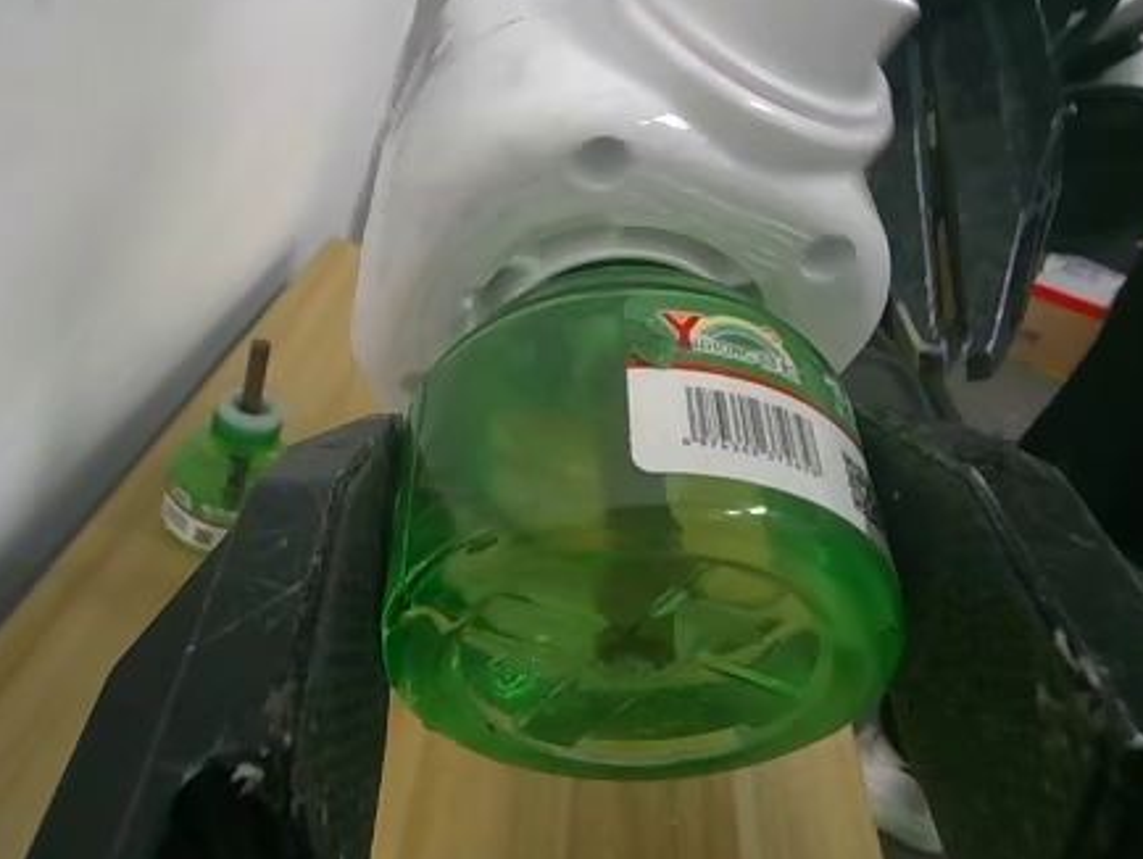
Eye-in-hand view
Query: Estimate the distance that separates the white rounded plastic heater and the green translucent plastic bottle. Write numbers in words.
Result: four centimetres
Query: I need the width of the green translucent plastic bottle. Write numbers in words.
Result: four centimetres
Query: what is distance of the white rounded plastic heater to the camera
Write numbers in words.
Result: nine centimetres
